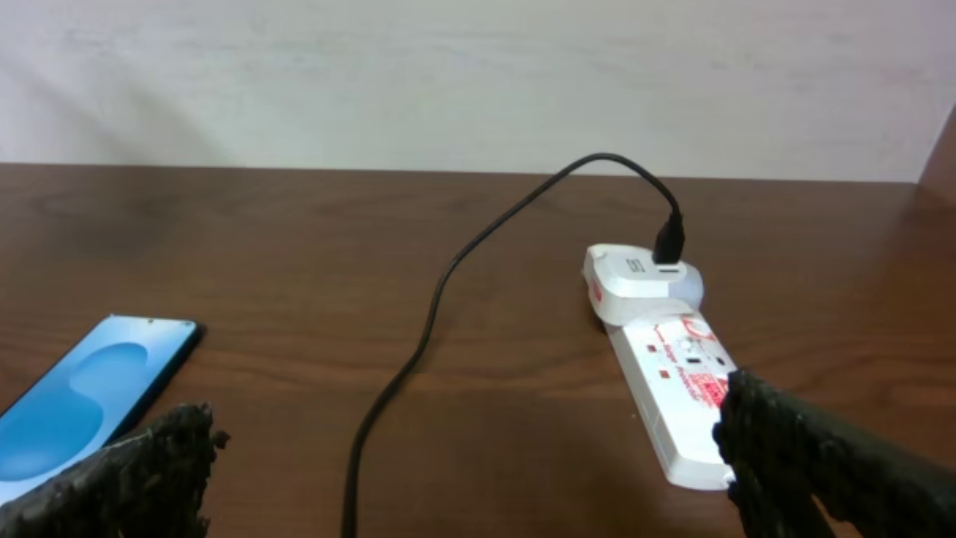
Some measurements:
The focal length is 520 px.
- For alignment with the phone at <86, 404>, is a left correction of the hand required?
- yes
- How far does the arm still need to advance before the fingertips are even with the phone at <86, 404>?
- About 15.9 centimeters.
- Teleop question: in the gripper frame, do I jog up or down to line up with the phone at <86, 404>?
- Down.
